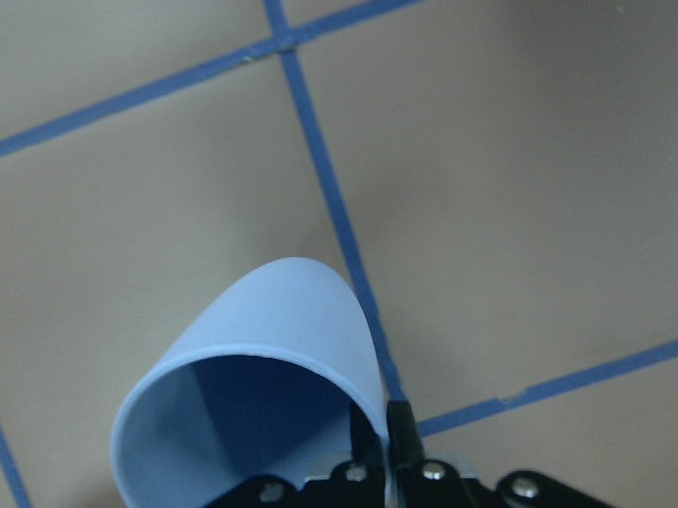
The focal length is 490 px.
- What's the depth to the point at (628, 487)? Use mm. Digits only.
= 287
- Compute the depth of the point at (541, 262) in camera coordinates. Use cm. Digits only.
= 27.7
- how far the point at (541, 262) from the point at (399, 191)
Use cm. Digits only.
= 9.0
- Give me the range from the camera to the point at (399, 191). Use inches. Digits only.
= 10.9
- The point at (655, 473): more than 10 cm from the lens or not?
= Yes
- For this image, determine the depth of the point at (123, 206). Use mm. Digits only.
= 284
